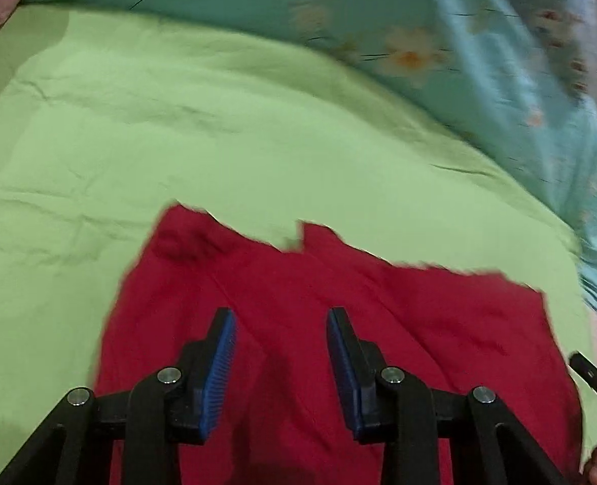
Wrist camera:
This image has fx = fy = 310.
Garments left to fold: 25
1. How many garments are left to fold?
25 garments
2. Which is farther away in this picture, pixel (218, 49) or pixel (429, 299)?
Pixel (218, 49).
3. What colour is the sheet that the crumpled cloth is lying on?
The sheet is light green.
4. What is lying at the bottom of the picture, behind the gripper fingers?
It is a crumpled piece of dark red cloth, possibly a garment.
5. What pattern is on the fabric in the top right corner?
A floral pattern
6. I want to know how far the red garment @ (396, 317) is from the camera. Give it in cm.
17.1cm.
